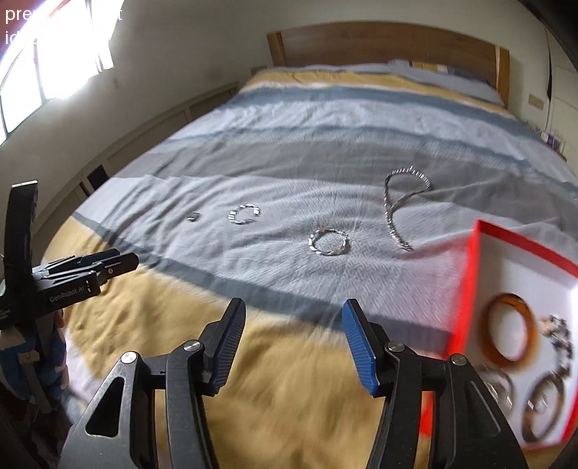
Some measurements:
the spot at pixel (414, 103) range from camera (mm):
608
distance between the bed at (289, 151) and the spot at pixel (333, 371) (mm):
370
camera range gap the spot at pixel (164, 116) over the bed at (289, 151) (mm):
783
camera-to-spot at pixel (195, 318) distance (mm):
196
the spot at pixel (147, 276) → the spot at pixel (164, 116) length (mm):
1516
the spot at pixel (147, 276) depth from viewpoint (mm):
245
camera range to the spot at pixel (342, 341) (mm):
162
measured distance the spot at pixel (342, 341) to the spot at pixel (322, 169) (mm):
261
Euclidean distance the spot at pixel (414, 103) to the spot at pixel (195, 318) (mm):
905
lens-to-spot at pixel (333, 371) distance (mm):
146
